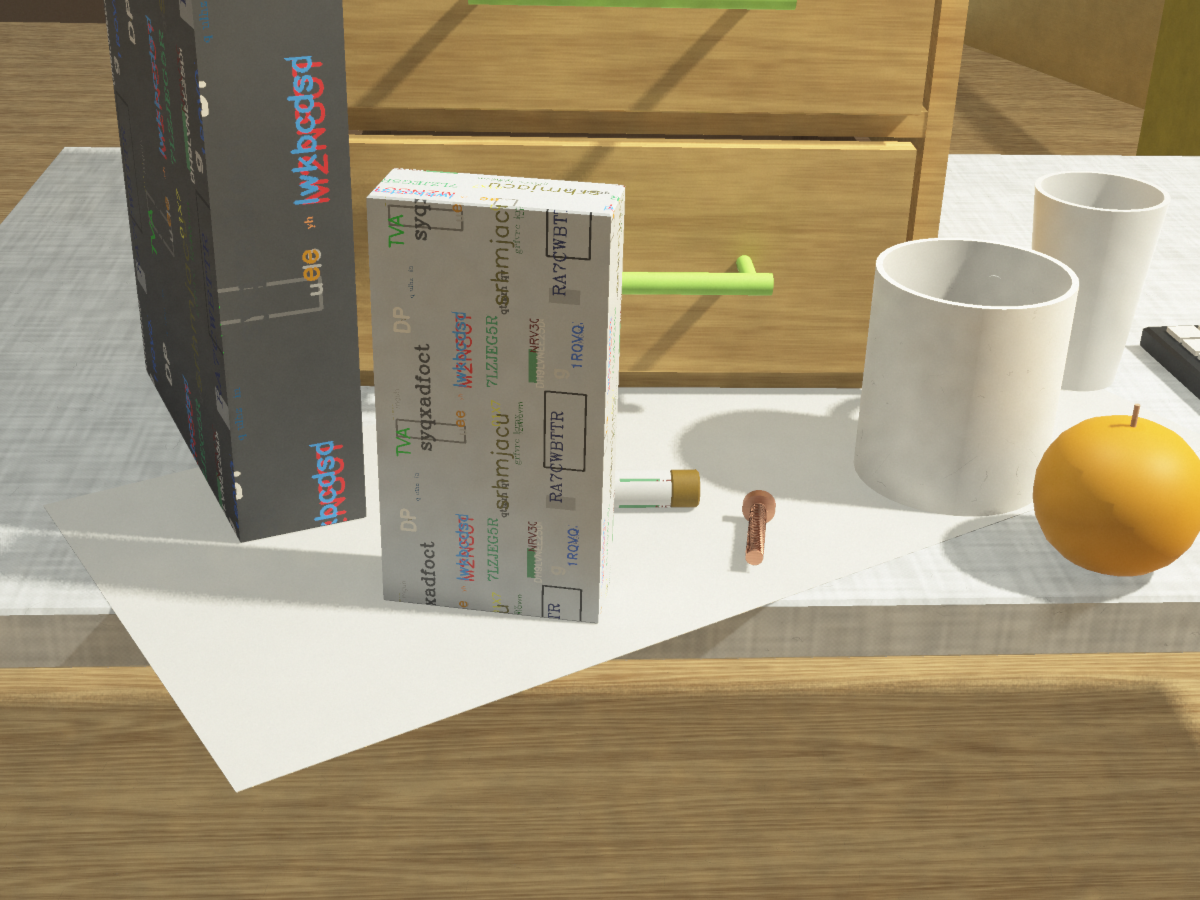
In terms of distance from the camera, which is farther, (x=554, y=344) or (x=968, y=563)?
(x=968, y=563)

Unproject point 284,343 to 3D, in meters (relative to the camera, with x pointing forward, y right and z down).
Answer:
(0.661, -0.132, -0.045)

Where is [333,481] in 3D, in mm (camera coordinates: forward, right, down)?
(700, -118, 14)

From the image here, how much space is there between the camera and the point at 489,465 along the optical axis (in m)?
0.618

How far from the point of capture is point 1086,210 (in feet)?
2.645

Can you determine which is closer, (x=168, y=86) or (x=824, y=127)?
(x=168, y=86)

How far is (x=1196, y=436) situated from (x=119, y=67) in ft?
1.865

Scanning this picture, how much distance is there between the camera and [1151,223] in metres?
0.812

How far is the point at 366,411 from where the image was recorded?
0.815 metres

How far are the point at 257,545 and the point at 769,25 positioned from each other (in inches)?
13.44

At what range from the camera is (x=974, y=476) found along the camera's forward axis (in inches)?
28.45

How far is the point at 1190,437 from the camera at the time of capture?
0.813m

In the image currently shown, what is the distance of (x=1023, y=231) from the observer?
109.5 centimetres

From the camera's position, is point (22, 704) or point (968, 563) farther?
point (22, 704)

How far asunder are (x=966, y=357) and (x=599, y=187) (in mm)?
202

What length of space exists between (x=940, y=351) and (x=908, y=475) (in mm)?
65

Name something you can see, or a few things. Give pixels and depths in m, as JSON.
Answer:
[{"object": "mug", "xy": [962, 373], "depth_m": 0.700}, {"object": "box", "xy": [496, 389], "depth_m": 0.602}]

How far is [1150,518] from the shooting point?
65.0 centimetres
